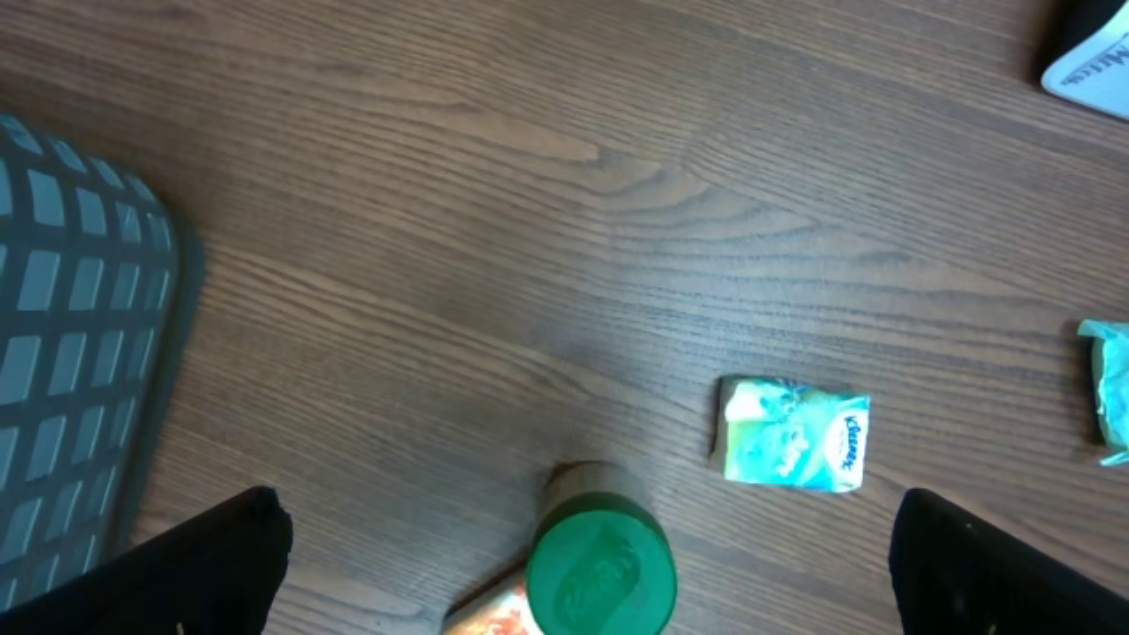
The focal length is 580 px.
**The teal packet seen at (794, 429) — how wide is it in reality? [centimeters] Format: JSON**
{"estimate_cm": 5.3}

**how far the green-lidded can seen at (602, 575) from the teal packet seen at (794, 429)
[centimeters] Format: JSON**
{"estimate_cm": 12.7}

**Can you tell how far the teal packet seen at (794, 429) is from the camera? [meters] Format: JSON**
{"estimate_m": 0.294}

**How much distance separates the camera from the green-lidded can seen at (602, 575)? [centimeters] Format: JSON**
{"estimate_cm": 23.9}

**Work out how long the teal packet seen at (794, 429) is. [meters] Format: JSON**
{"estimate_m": 0.075}

